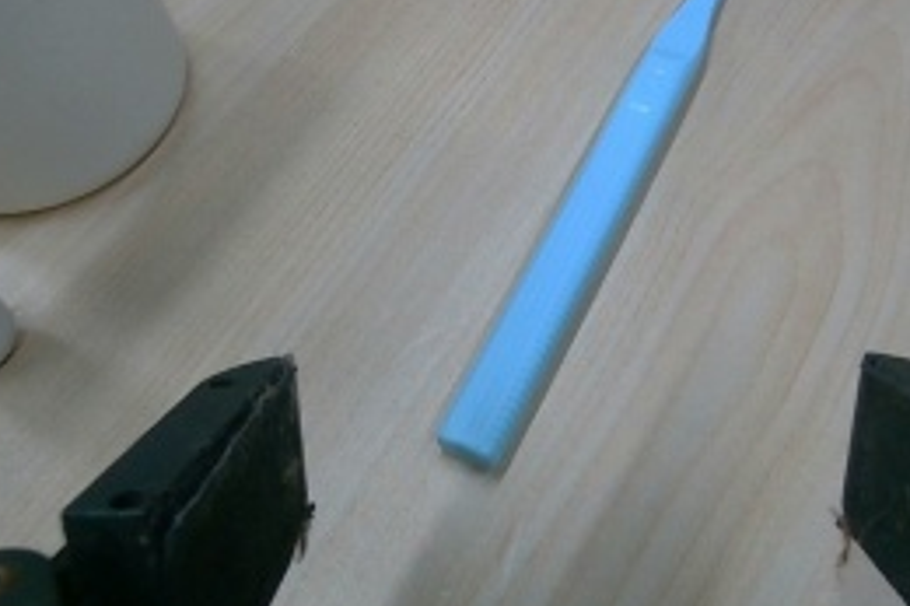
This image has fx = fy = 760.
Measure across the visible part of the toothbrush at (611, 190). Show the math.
Actual size ≈ 1.4 cm
Edges: (576, 172), (635, 203)
Apparent size = √((635 - 576)² + (203 - 172)²) = 67 px
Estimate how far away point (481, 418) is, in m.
0.14
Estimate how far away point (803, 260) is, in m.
0.15
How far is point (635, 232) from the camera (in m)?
0.16
